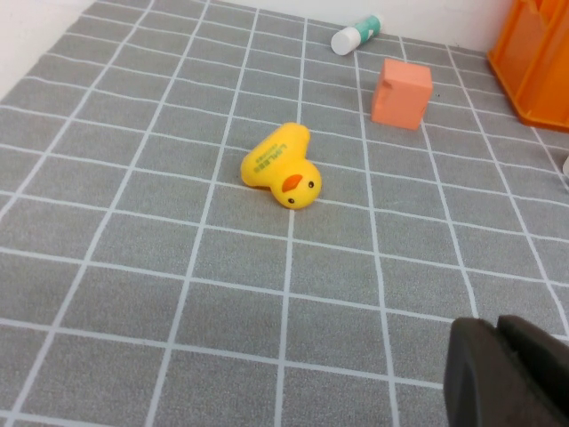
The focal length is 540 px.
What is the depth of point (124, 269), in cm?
25.6
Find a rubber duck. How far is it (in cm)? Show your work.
Pixel: (282, 165)
Edge pixels: (270, 135), (289, 208)
Size in pixels = √((289 − 270)² + (208 − 135)²) = 75 px
True size ≈ 4.2 cm
Depth = focal length × true size / size in pixels = 540 × 4.2 / 75 = 30.2 cm
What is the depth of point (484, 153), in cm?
39.3
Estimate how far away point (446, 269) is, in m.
0.291
